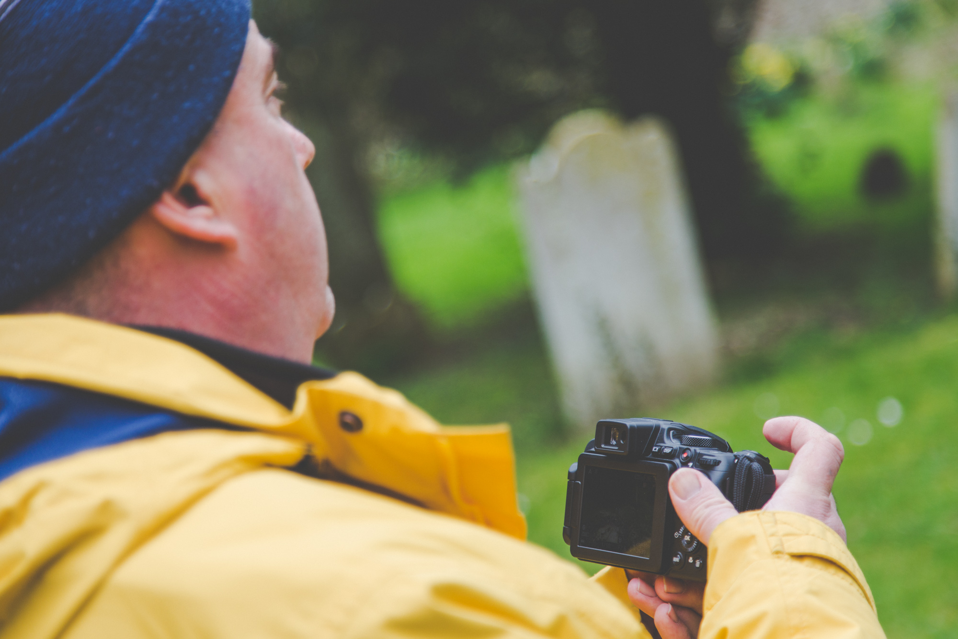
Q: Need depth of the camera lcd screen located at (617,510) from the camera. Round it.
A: 71 cm
